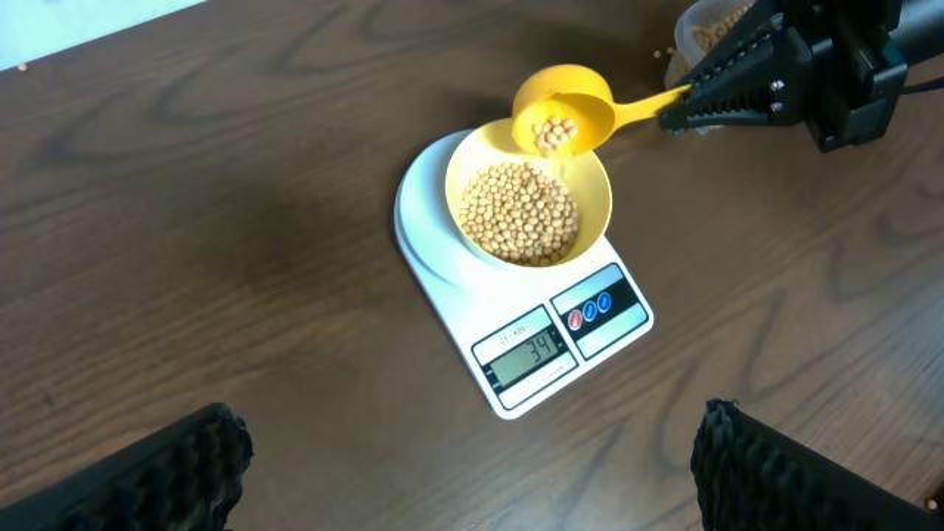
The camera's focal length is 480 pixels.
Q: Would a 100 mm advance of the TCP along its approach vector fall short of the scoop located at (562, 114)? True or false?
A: True.
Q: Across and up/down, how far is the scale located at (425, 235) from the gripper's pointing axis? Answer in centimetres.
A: left: 3.8, down: 6.8
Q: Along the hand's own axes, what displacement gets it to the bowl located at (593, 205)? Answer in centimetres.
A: right: 8.9, down: 4.6, forward: 27.4
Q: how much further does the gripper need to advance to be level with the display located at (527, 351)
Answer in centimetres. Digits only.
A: 22.8
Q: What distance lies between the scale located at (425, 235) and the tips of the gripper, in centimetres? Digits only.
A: 28.0
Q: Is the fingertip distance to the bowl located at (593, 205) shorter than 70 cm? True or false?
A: True.
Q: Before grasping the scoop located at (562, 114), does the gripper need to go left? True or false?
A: False.
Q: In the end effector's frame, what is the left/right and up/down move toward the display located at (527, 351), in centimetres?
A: right: 4.0, down: 14.7
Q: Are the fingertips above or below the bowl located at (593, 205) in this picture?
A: Below.
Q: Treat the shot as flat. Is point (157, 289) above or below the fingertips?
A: Above.
